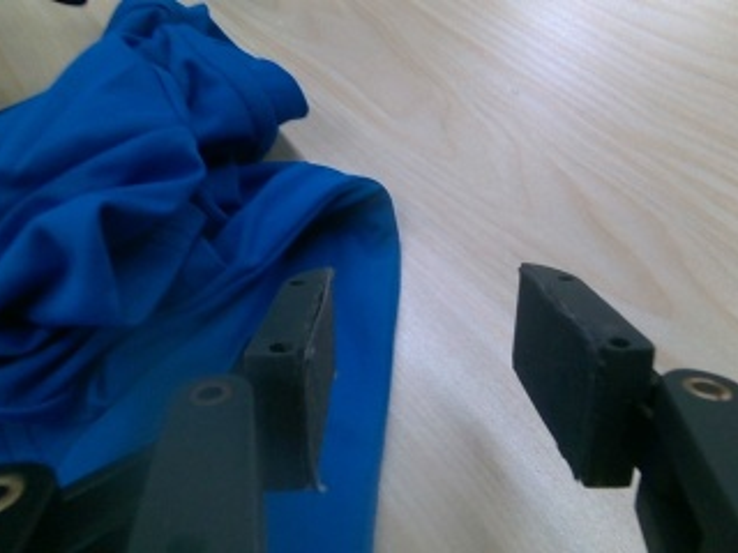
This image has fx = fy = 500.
dist the spot at pixel (425, 238) to the spot at pixel (702, 395) in cm?
Answer:
A straight line from the spot at pixel (425, 238) to the spot at pixel (702, 395) would be 12.1 centimetres long.
dist the spot at pixel (411, 395) to the spot at pixel (437, 153) in cm?
Answer:
A straight line from the spot at pixel (411, 395) to the spot at pixel (437, 153) would be 10.0 centimetres long.
dist the spot at pixel (326, 144) to the spot at pixel (469, 233) in cm?
Answer:
A straight line from the spot at pixel (326, 144) to the spot at pixel (469, 233) would be 7.4 centimetres long.
